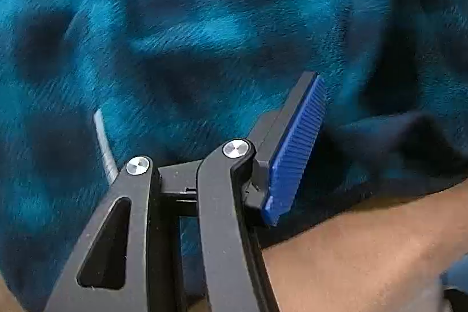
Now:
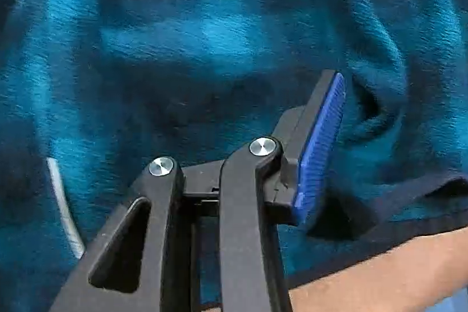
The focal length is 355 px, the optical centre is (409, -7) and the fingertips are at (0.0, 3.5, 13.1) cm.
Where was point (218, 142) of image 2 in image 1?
[226, 107]
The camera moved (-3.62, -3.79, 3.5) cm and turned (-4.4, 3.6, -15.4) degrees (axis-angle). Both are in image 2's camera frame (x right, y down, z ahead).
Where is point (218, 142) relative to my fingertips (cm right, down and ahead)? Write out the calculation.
In image 1: (226, 107)
Lens distortion: too large to triangulate
Estimated depth ~ 11.4 cm
Right of the camera ~ -7.4 cm
Down from the camera ~ 5.8 cm
Offset = (right, down, depth) - fingertips = (-7.4, 5.8, 11.4) - (0.0, 3.5, 13.1) = (-7.4, 2.3, -1.7) cm
Between the fingers? no
